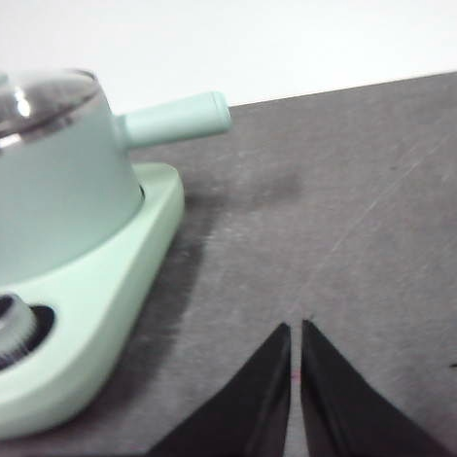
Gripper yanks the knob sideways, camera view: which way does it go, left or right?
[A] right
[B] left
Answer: A
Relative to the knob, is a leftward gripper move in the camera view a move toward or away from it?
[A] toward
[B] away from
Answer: A
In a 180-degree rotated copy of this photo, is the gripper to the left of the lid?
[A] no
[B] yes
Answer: B
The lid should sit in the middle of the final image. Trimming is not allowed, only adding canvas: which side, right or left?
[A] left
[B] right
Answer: A
